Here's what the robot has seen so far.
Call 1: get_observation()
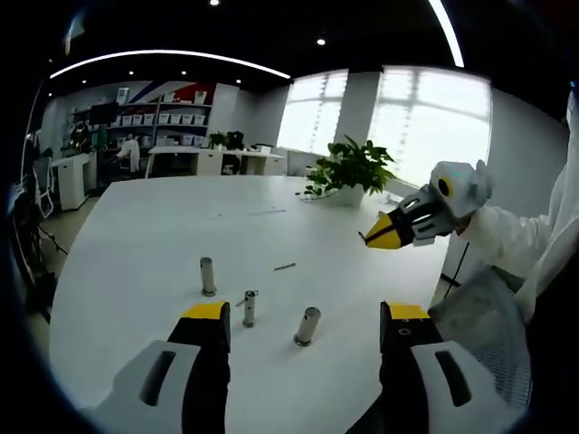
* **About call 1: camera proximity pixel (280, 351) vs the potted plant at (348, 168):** pixel (280, 351)
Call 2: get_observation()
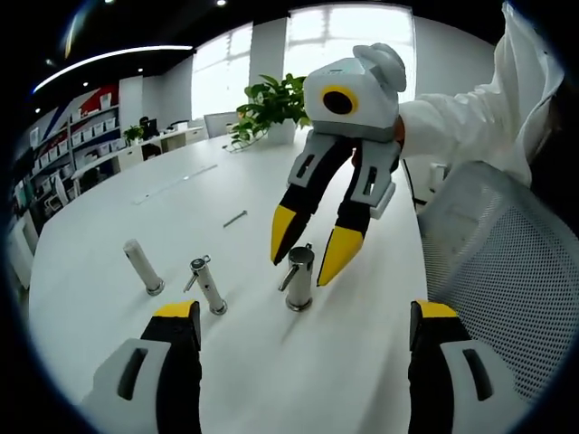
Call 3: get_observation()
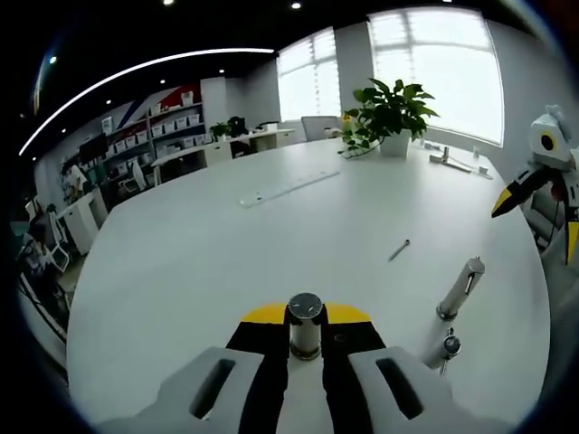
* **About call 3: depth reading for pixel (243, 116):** 453.4 centimeters
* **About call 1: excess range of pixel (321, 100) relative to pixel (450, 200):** 294.3 centimeters
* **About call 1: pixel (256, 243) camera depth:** 45.8 centimeters
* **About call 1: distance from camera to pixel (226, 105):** 424.9 centimeters
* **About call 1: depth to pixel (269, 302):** 29.3 centimeters
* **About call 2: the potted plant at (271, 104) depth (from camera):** 73.1 centimeters
